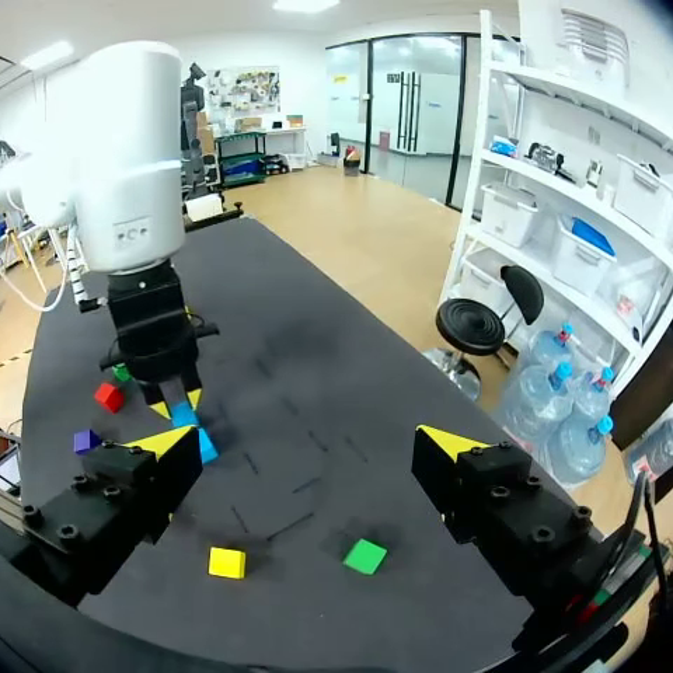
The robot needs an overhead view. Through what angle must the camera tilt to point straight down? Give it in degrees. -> about 45°
